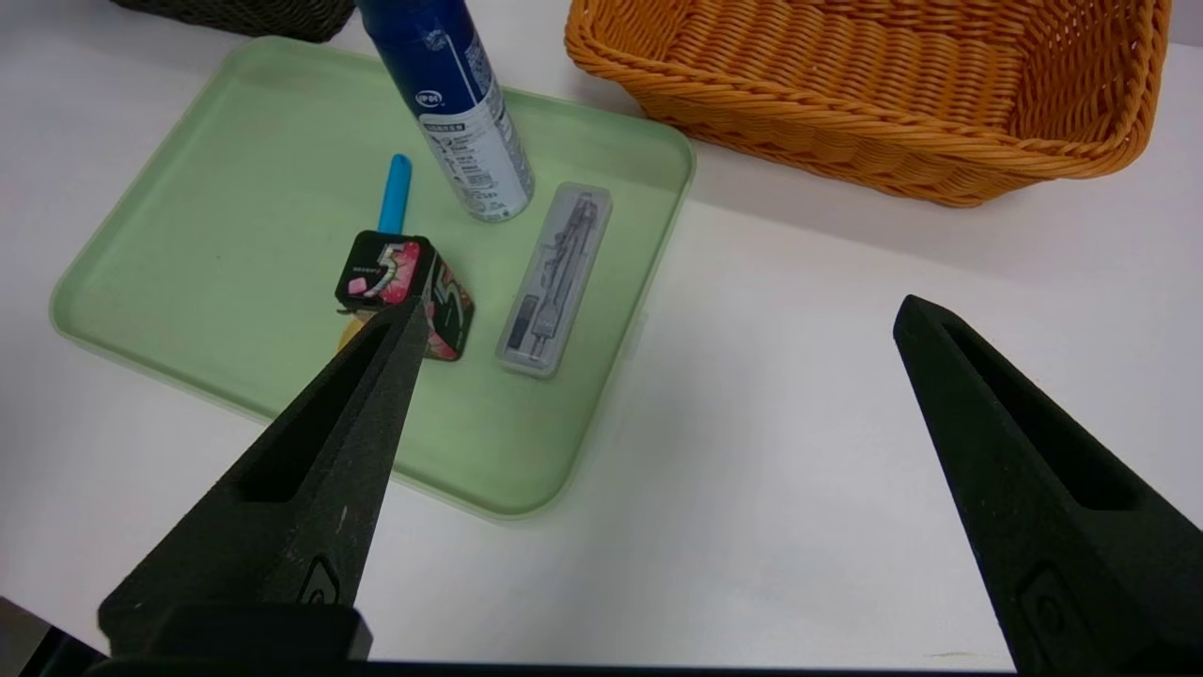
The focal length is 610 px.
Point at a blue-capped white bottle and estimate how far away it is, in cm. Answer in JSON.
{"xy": [419, 29], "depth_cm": 25.9}
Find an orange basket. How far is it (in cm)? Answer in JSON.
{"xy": [945, 102], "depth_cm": 38.4}
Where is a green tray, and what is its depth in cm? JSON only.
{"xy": [194, 294], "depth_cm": 40.5}
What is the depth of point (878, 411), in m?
0.328
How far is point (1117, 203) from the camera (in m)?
0.358
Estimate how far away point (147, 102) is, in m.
0.482
